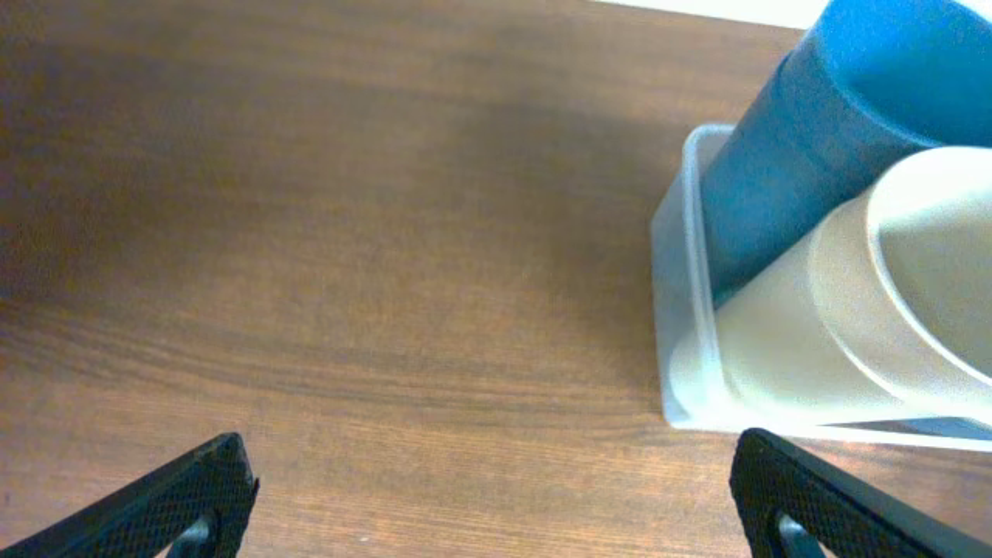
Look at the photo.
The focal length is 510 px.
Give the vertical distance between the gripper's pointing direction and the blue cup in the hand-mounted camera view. 1.8 in up
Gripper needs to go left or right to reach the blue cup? Right
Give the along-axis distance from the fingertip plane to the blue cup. 8.0 in
